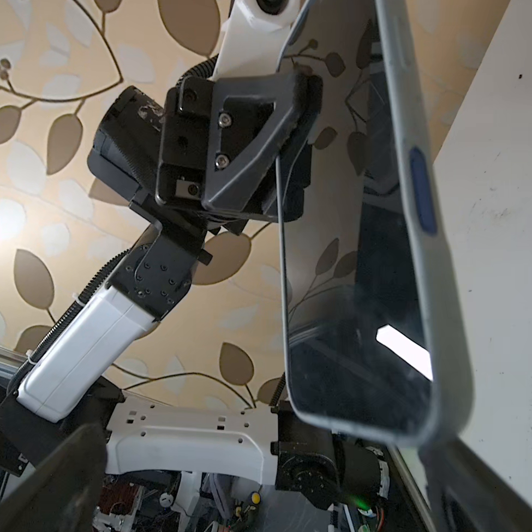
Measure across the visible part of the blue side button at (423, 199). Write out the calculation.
Physical span ≈ 2.1 cm
Opposite edges: (415, 147), (429, 234)
Apparent span = √((429 − 415)² + (234 − 147)²) = 88 px
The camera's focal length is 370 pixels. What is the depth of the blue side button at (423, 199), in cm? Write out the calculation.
Distance = focal length × physical span ÷ apparent span = 370 × 2.1 ÷ 88 = 8.8 cm
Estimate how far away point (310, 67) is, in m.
0.154
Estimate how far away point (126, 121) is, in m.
0.281
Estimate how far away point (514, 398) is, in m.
0.332
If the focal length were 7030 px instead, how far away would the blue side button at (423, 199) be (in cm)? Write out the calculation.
Distance = focal length × physical span ÷ apparent span = 7030 × 2.1 ÷ 88 = 167.8 cm
